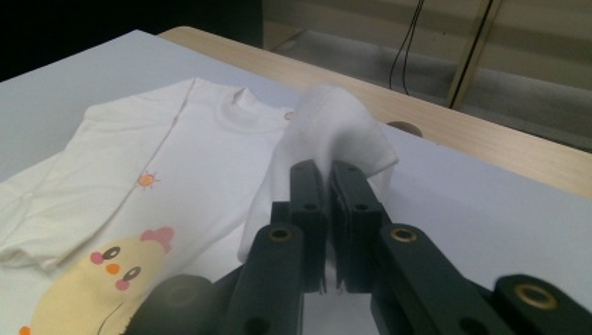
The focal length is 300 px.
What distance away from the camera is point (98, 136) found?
1.140 feet

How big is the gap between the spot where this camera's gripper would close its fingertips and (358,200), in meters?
0.033

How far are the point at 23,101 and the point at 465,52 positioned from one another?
4.650ft

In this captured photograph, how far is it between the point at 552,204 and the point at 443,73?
1.624 m

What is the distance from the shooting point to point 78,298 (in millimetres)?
220

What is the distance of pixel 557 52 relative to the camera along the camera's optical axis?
1085 millimetres

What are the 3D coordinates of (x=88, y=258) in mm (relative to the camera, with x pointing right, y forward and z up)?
(-167, 243, -75)

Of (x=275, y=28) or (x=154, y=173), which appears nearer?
(x=154, y=173)

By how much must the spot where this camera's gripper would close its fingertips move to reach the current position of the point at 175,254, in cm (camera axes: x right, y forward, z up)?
(-10.5, 13.0, -6.4)

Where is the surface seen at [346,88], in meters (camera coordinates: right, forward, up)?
(0.076, 0.447, 0.115)

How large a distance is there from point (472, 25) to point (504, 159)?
3.642 ft

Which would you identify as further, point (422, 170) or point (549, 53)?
point (549, 53)

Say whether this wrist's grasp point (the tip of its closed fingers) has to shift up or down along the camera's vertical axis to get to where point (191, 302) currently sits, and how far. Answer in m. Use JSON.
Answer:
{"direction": "down", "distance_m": 0.018}

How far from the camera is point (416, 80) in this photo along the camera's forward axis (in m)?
1.639

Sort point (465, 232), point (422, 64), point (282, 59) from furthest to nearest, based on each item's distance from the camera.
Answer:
1. point (422, 64)
2. point (282, 59)
3. point (465, 232)

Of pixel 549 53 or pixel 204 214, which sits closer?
pixel 204 214

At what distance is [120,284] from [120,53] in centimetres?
44.3

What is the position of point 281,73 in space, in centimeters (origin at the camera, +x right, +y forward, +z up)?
(-2.3, 49.0, 15.1)

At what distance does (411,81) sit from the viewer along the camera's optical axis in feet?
5.362

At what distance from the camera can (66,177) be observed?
0.303m

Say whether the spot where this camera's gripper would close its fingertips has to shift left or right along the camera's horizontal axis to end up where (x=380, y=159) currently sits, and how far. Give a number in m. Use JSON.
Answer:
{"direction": "right", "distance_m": 0.026}

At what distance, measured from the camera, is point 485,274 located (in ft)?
0.719

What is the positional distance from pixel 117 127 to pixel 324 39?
75.86 inches

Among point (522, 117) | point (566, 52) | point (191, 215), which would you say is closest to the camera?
point (191, 215)

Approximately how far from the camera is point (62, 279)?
232 millimetres

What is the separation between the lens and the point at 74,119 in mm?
385

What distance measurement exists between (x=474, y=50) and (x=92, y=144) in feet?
4.561
